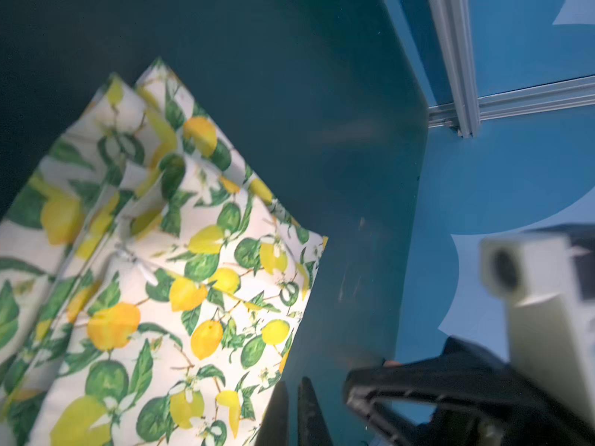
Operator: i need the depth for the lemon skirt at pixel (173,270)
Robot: 0.133 meters
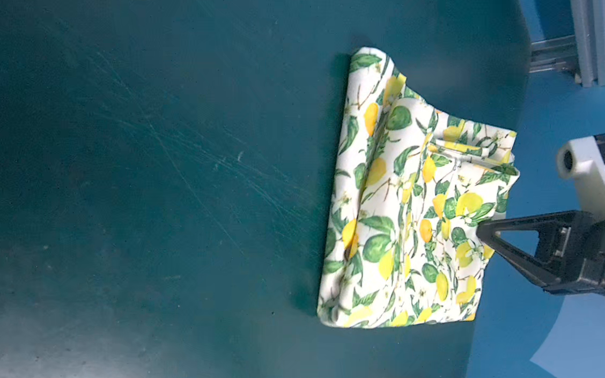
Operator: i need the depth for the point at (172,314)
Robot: 0.170 meters
